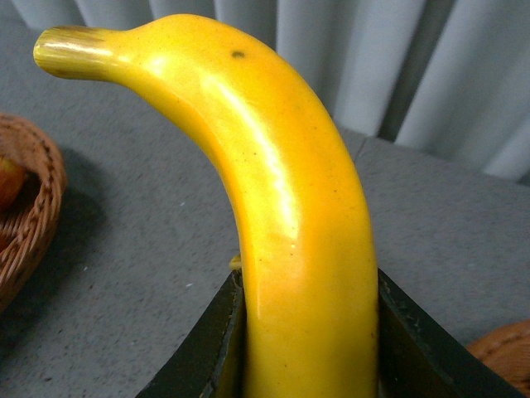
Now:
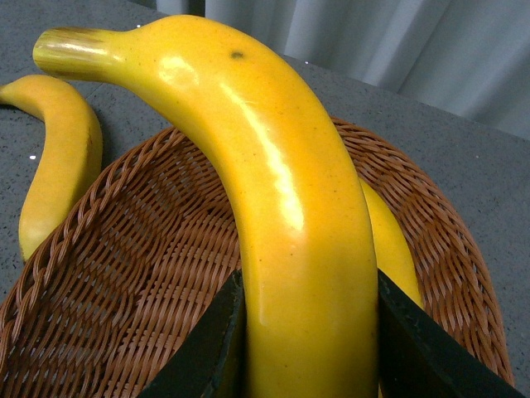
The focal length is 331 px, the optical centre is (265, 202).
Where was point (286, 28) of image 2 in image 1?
[496, 142]
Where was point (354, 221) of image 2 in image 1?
moved
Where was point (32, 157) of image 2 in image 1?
hidden
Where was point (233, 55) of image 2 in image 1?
moved
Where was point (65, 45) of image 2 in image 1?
moved
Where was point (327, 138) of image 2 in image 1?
moved
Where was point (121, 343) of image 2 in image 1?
out of view
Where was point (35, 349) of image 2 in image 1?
out of view
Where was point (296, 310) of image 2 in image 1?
moved
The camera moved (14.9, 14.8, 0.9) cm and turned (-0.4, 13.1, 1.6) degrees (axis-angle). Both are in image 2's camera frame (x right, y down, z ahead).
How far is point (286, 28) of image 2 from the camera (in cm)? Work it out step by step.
Same point in image 1: (496, 142)
Lens distortion: small
Without the rotation = (496, 142) rotated by (0.4, -13.1, -1.6) degrees = (396, 142)
Parallax in y = 142 − 28 = 114 px
Pixels from centre = 142 − 202 = -60 px
Depth = (focal length × move down − pixels from centre × move ahead) / parallax = (331 × 14.8 − (-60) × 0.9) / 114 = (4898.8 − (-54)) / 114 = 4952.8 / 114 = 43.4 cm
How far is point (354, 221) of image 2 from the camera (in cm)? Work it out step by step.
Same point in image 1: it moved, so can't triangulate
Depth by eye ≈ 8.0 cm
